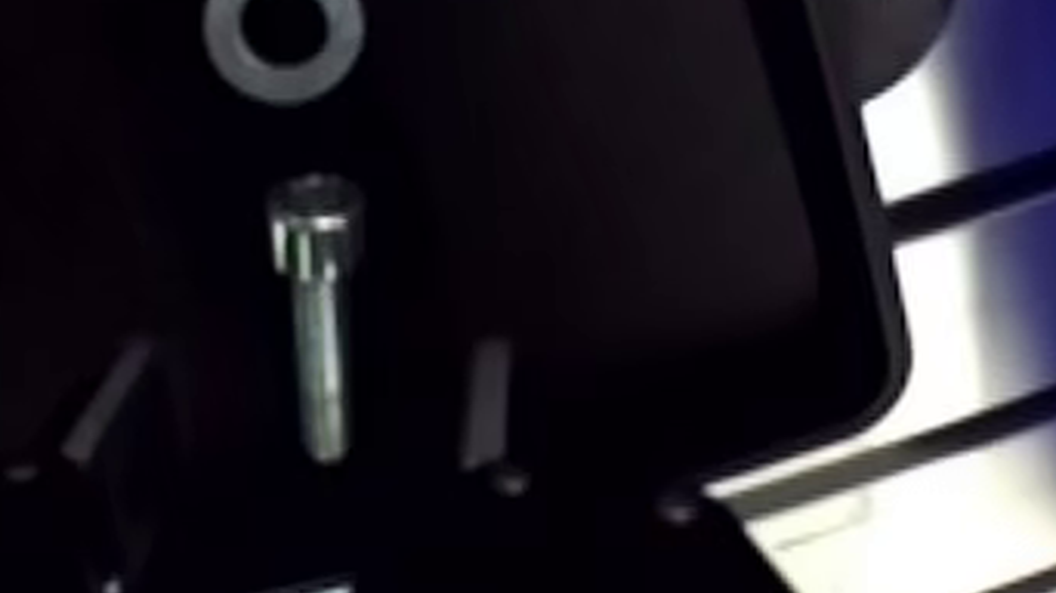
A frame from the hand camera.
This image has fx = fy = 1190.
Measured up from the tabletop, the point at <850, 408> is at 1.7 centimeters.
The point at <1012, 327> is 0.0 centimeters above the tabletop.
